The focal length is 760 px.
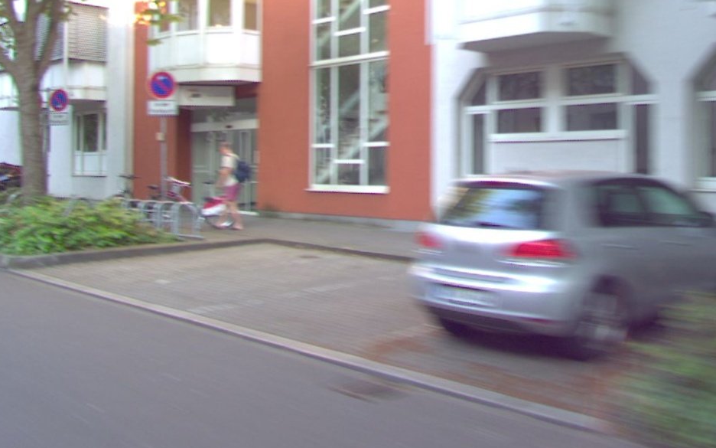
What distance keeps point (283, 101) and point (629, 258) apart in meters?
13.7

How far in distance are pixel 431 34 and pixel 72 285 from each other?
7.79 meters

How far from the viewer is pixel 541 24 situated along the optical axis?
36.4ft

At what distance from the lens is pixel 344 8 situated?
1738 centimetres

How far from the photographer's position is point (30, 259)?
12.5m

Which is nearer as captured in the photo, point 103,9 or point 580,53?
point 580,53

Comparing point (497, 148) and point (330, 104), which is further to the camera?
point (330, 104)

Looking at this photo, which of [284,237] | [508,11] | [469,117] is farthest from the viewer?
[284,237]

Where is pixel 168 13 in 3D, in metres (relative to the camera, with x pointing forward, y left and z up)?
(19.82, 4.73, 5.18)

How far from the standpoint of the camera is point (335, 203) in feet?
56.8

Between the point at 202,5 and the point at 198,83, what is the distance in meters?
1.88

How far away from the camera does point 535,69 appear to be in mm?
12966

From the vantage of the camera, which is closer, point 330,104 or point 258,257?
point 258,257

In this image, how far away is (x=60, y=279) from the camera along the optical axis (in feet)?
38.5

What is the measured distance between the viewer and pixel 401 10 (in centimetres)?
1542

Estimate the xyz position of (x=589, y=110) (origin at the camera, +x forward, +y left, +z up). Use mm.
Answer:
(13287, -4180, 1973)

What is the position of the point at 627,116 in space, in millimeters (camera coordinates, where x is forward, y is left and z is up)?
(11636, -4289, 1636)

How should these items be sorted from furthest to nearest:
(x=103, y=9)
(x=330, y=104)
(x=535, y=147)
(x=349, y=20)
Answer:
1. (x=103, y=9)
2. (x=330, y=104)
3. (x=349, y=20)
4. (x=535, y=147)

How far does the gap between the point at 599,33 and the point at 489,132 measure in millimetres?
3195

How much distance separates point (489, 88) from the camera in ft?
48.1

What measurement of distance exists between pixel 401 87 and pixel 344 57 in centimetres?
409

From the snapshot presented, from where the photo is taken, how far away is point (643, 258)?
6120 mm

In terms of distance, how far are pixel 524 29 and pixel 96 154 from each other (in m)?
21.5
